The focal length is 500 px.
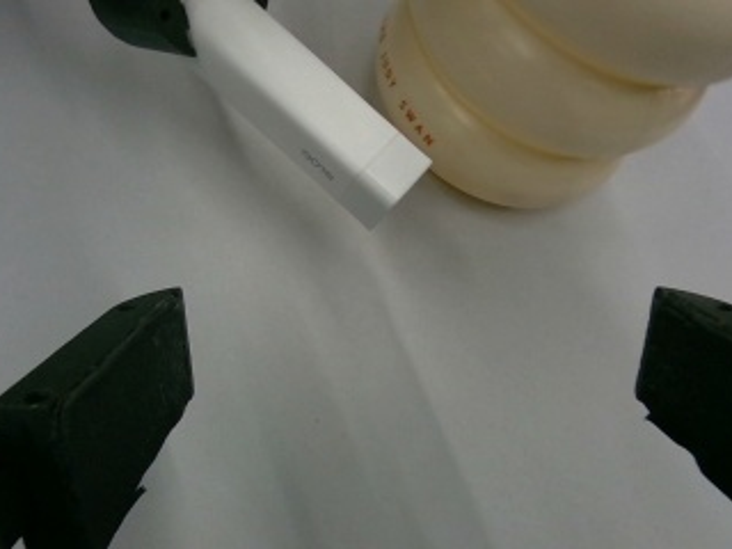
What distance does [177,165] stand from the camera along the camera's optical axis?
0.155 m

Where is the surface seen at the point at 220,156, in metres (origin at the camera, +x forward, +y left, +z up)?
(0.161, 0.047, 0.038)

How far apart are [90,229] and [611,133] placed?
5.94 inches

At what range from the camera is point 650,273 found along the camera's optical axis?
0.197m

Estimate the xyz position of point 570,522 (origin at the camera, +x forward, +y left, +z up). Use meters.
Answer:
(0.149, -0.062, -0.075)

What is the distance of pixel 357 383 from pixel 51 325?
0.273 ft

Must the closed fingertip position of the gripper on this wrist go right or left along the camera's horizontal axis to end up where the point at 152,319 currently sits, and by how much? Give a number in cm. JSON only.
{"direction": "left", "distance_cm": 4.1}

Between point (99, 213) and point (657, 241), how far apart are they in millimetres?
208

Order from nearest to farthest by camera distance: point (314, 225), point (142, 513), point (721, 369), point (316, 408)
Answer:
point (721, 369), point (142, 513), point (316, 408), point (314, 225)

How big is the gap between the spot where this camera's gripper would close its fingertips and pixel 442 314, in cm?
5.3

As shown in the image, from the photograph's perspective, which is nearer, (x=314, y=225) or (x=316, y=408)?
(x=316, y=408)

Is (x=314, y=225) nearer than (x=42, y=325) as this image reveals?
No

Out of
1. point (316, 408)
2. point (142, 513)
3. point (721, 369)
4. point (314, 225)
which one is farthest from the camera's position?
point (314, 225)

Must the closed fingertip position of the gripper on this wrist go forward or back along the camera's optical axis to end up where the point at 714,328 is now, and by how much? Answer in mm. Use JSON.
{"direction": "back", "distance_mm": 39}

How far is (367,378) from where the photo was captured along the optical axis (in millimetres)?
147

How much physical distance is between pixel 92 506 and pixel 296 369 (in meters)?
0.083

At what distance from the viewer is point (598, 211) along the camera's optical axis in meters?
0.201

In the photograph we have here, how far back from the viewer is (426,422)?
14.8 cm

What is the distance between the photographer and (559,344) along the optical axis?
0.564ft

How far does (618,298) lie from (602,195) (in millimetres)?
46

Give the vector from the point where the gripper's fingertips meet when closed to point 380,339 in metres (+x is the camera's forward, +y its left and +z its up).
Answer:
(0.041, 0.005, -0.014)

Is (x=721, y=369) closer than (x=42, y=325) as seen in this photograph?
Yes

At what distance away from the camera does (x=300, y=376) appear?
0.142 meters

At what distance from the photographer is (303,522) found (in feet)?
0.420

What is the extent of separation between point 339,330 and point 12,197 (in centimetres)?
9.9

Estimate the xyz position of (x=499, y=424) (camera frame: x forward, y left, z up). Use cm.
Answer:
(15.4, -4.2, -4.7)

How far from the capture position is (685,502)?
0.163 m
